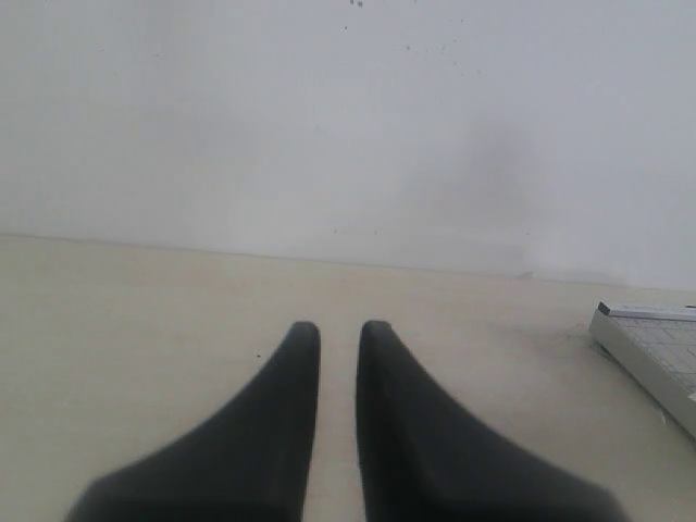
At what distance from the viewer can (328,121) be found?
63.6cm

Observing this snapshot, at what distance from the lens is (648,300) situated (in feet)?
2.36

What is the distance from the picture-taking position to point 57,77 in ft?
1.95

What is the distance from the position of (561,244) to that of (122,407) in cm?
57.6

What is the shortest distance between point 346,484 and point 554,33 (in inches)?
21.03

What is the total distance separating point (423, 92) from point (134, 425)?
0.46 metres

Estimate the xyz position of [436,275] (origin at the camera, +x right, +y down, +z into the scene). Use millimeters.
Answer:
(119, 51, 700)

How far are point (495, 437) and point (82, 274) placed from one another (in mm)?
602

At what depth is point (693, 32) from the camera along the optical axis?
0.64m

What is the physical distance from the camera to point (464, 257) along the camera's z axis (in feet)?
2.37

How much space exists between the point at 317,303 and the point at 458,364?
0.17 m

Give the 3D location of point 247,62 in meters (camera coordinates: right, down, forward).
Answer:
(-0.110, -0.196, 0.604)

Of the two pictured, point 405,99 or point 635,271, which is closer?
point 405,99

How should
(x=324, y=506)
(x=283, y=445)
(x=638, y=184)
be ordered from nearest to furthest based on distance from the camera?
(x=283, y=445) → (x=324, y=506) → (x=638, y=184)

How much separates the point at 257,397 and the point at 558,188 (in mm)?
688

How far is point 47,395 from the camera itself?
41.1 cm

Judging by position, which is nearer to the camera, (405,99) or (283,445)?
(283,445)

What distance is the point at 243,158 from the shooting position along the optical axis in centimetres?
64.4

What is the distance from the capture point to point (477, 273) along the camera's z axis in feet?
2.40

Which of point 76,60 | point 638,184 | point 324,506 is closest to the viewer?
point 324,506

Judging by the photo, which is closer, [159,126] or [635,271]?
[159,126]

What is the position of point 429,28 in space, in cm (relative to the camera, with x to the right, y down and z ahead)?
(9.4, -23.4, 60.7)

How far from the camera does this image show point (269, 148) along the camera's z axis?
0.64m
